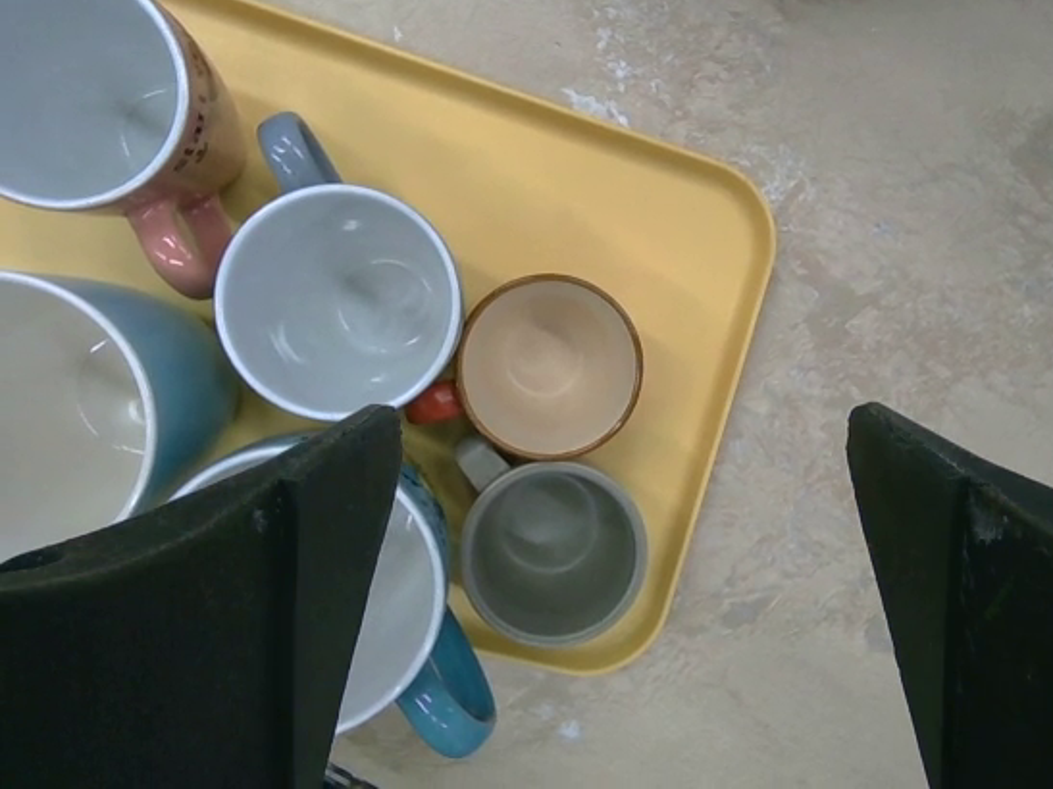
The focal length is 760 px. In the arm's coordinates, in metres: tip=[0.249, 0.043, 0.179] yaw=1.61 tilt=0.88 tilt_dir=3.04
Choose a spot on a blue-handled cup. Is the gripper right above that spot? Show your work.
Blue-handled cup: pixel (416, 662)
Spot straight below the gripper: (562, 366)
Offset right in the image ≈ -0.049 m
Offset up in the image ≈ -0.077 m
Image right, in the arm's axes = (cos(yaw), sin(yaw)) = (cos(1.61), sin(1.61)) = (-0.039, 0.999)
Image up, in the arm's axes = (-sin(yaw), cos(yaw)) = (-0.999, -0.039)
Move = offset right · image right + offset up · image up = -0.049 · (-0.039, 0.999) + (-0.077) · (-0.999, -0.039) = (0.079, -0.046) m
New position = tip + move = (0.249, 0.043) + (0.079, -0.046) = (0.328, -0.003) m
Length of the move = √(0.079² + (-0.046)²) = 0.091 m
Lined up (within 0.02 m)? 0.091 ≥ 0.02, so no
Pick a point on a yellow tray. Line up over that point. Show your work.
Yellow tray: pixel (532, 187)
Spot straight below the gripper: (562, 366)
Offset right in the image ≈ -0.012 m
Offset up in the image ≈ 0.073 m
Image right, in the arm's axes = (cos(yaw), sin(yaw)) = (cos(1.61), sin(1.61)) = (-0.039, 0.999)
Image up, in the arm's axes = (-sin(yaw), cos(yaw)) = (-0.999, -0.039)
Move = offset right · image right + offset up · image up = -0.012 · (-0.039, 0.999) + 0.073 · (-0.999, -0.039) = (-0.072, -0.015) m
New position = tip + move = (0.249, 0.043) + (-0.072, -0.015) = (0.177, 0.028) m
Length of the move = √((-0.072)² + (-0.015)²) = 0.074 m
Lined up before the move (within 0.02 m)? 0.074 ≥ 0.02, so no
